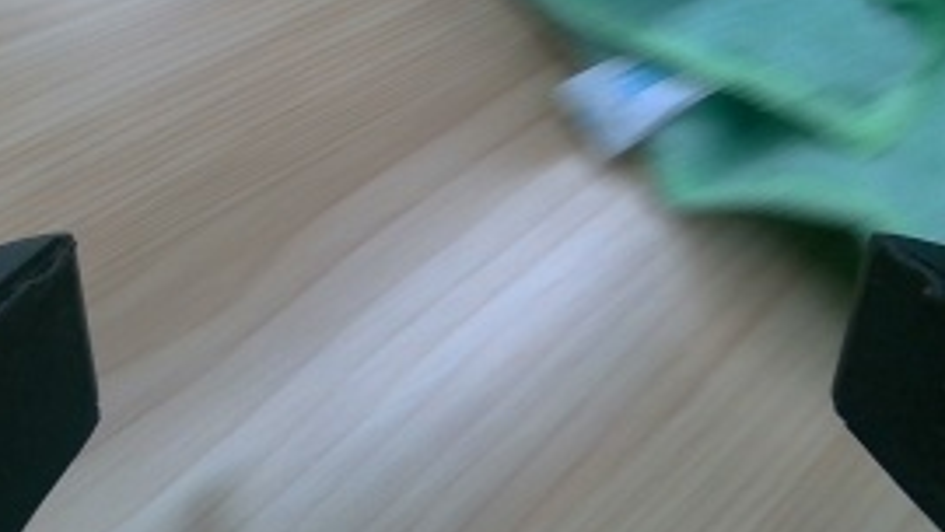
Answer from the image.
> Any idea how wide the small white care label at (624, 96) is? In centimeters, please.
2.4
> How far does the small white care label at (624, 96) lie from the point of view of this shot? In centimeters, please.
17.3
